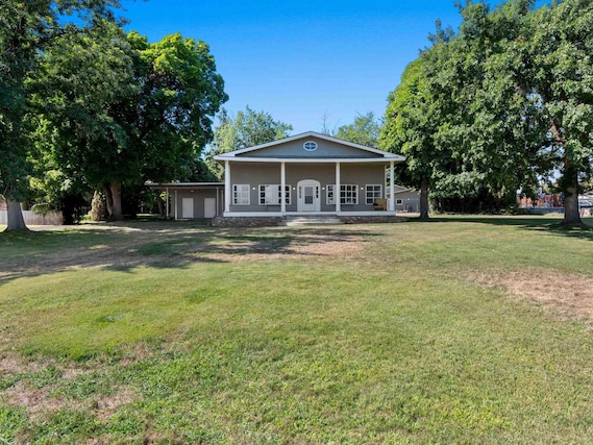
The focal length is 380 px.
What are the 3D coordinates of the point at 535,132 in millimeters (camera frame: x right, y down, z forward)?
(8917, -3347, 13891)

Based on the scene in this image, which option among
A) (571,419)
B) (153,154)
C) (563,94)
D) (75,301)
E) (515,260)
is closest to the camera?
(571,419)

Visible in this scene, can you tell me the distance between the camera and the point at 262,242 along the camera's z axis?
37.4ft

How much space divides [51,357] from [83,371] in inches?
19.5

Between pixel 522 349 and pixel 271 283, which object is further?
pixel 271 283

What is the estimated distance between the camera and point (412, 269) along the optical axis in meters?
7.34

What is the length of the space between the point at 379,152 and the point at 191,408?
802 inches

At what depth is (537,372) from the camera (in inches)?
132

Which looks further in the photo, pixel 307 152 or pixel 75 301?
pixel 307 152

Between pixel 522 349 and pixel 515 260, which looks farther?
pixel 515 260

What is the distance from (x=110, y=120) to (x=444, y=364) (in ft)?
59.3

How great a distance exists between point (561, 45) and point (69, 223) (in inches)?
1056

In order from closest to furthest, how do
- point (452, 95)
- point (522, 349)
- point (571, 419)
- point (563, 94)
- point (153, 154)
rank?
point (571, 419)
point (522, 349)
point (563, 94)
point (452, 95)
point (153, 154)

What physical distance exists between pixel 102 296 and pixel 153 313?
1246 millimetres

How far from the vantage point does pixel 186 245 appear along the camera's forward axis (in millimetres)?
10869

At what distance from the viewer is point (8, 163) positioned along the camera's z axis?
1343 cm

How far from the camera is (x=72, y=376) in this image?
3.30 meters

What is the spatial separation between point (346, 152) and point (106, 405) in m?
20.9

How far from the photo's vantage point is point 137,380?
3.22m

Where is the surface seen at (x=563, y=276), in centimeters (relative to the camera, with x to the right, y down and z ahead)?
(477, 97, 664)

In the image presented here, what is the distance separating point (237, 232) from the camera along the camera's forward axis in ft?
48.9

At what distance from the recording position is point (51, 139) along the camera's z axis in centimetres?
2142

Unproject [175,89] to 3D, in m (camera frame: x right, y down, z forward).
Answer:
(-7.37, -8.16, 23.33)
